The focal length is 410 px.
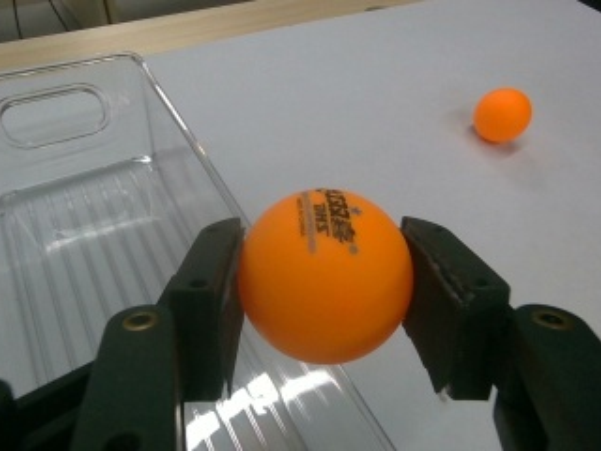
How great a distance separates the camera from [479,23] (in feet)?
1.510

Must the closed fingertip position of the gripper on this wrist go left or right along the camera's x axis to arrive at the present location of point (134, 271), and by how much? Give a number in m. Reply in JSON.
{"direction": "left", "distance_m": 0.094}

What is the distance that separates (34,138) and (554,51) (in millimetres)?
496

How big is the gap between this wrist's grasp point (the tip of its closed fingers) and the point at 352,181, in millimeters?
174

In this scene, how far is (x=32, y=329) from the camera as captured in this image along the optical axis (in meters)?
0.188

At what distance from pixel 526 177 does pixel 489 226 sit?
6.8 cm

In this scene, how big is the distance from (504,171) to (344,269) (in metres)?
0.284

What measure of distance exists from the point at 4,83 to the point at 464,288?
8.83 inches

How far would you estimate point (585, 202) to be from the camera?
0.987ft

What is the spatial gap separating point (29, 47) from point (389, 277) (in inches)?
16.64

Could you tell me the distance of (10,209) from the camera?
225 millimetres

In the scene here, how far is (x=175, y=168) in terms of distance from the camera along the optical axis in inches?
10.23

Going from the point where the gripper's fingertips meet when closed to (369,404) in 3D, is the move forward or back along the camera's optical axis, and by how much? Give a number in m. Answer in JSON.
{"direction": "forward", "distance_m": 0.077}

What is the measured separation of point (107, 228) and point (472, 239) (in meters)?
0.222

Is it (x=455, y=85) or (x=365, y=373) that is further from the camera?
(x=455, y=85)

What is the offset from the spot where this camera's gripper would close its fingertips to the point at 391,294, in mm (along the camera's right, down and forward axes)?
(12, 5, -41)

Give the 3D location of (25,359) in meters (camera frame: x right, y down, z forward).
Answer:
(-0.126, 0.062, 0.180)

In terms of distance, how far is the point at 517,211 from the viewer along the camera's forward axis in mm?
286

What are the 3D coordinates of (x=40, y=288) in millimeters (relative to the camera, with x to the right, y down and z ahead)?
(-133, 32, 201)

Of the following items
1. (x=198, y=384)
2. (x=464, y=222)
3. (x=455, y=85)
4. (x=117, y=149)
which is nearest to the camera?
(x=198, y=384)

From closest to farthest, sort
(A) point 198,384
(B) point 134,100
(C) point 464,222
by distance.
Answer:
1. (A) point 198,384
2. (B) point 134,100
3. (C) point 464,222

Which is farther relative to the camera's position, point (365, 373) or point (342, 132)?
point (342, 132)

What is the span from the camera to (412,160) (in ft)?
0.993

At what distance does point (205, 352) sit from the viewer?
0.231 feet

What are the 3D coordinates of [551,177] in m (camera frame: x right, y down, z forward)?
(0.188, -0.036, 0.313)

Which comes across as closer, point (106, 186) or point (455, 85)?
point (106, 186)

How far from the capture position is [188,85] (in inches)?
12.52
